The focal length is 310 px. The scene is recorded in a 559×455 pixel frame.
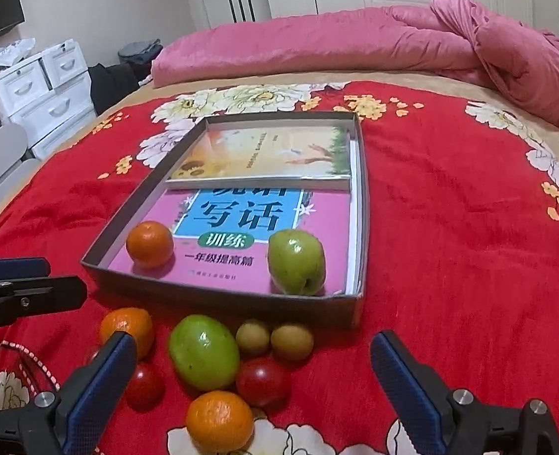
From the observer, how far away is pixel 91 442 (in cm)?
5.7

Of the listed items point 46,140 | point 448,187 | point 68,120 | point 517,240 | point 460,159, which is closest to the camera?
point 517,240

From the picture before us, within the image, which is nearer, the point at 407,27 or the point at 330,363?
the point at 330,363

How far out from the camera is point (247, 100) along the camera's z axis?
1.713 feet

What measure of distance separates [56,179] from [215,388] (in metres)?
0.458

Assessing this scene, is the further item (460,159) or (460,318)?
(460,159)

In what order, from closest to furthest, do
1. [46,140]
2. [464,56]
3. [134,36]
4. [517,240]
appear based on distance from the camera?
[517,240]
[464,56]
[46,140]
[134,36]

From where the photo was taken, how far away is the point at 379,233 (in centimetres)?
24.5

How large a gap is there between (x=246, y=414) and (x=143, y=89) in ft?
3.312

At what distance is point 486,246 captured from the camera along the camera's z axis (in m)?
0.220

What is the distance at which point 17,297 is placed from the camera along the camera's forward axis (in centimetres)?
9.8

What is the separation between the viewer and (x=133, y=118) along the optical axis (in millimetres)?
547

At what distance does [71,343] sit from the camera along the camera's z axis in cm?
19.3

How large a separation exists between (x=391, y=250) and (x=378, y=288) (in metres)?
0.039

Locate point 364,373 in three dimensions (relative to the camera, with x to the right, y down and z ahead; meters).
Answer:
(0.052, 0.085, 0.161)

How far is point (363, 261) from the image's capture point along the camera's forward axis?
0.629 feet

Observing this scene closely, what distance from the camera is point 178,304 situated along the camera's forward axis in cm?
21.1

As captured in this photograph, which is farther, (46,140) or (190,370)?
(46,140)

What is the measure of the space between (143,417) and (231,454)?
0.209ft

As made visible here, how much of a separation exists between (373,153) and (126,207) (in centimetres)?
27.9

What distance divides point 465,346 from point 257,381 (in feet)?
0.438

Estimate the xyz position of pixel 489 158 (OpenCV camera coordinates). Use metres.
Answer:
(0.253, -0.086, 0.297)

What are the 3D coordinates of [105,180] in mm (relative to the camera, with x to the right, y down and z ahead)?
(-234, -67, 362)
